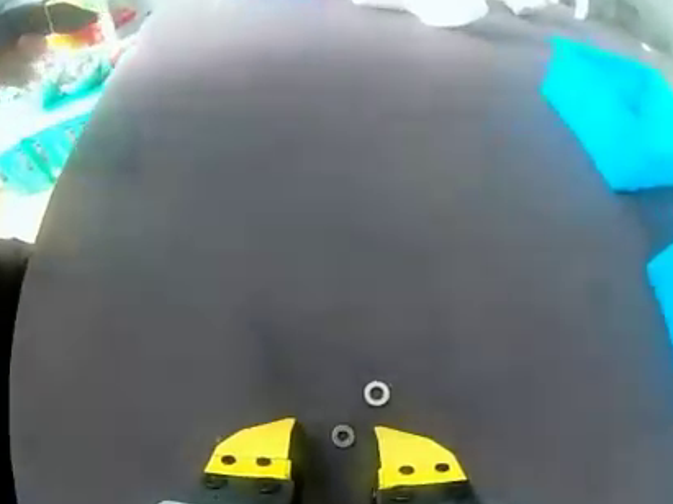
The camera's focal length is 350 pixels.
Distance between the dark worktop at 292,187 and the small nut at 343,436 please
I need it in metres. Leave out the unit. Answer: 0.117
closer to camera: the dark worktop at 292,187 or the washer at 377,393? Answer: washer
Estimate the depth separation of point 601,279 relative to the small nut at 343,436. I need it in metres. Leave out the unit. Answer: 0.030
please estimate depth for point 426,25
I need it in metres. Leave out the unit. Answer: 0.267
Estimate the camera's range to point 542,112. I need it in metres. Leave out the unit. Answer: 0.210
How far off is point 444,66 from whoever took this picture? I need it in metres. Leave out the unit. Answer: 0.229
Estimate depth: point 287,154. I need it in metres. Leave out the unit. Answer: 0.180
